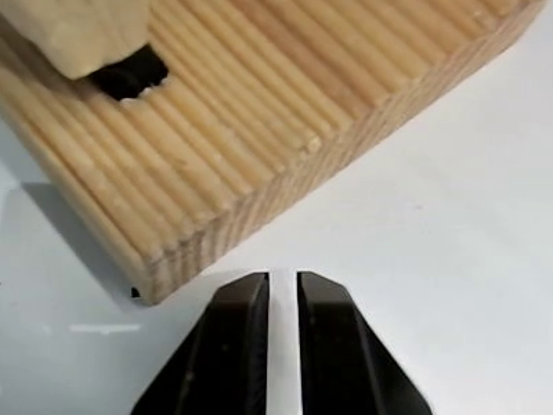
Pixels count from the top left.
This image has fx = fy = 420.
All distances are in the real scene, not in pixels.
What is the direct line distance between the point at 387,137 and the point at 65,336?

About 109 millimeters, straight-line.

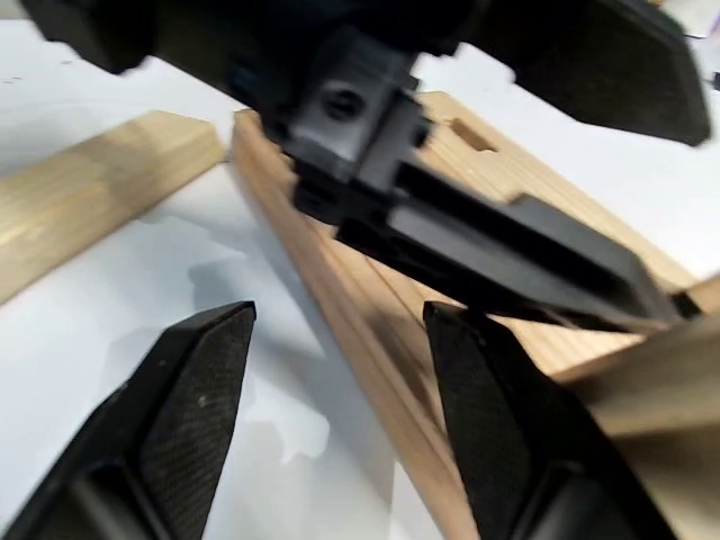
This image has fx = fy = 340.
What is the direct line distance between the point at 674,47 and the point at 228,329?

About 107 millimeters, straight-line.

